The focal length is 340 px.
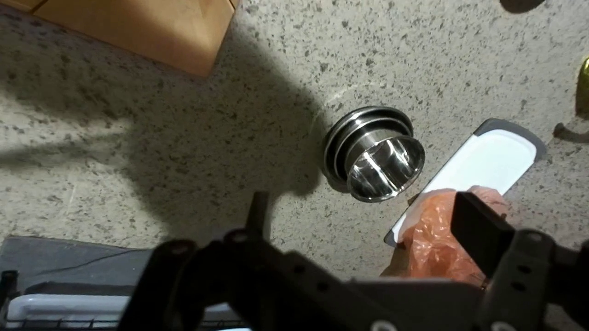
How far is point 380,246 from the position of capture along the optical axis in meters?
0.666

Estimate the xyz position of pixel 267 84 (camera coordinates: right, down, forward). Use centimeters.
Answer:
(-3.5, -9.6, 39.5)

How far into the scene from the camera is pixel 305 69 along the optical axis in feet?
1.305

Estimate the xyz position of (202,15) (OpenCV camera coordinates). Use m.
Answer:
(-0.092, -0.148, 0.330)

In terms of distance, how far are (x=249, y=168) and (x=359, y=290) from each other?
383 millimetres

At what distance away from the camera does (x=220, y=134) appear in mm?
419

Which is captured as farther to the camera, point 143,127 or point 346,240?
point 346,240

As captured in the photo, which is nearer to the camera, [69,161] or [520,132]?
[69,161]

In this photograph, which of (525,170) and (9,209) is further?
(525,170)

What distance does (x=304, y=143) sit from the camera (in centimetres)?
46.3

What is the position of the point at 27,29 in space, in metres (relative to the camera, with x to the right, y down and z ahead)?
(-0.239, -0.121, 0.299)

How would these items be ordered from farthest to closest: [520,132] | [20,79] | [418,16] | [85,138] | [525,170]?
[525,170] > [520,132] > [418,16] > [85,138] > [20,79]

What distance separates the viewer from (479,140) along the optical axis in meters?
0.555

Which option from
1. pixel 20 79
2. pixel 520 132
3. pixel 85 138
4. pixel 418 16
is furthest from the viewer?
pixel 520 132

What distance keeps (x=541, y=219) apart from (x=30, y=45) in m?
0.971

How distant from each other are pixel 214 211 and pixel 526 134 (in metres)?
0.539

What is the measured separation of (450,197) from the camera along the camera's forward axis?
1.852 ft

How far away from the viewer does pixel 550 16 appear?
0.452 meters

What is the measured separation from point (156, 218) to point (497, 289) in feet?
1.506

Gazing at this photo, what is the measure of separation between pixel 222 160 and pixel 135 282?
0.240 metres

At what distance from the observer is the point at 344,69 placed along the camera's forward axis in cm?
41.2

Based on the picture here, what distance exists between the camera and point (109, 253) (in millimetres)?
470

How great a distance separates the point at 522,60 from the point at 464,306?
52.4cm
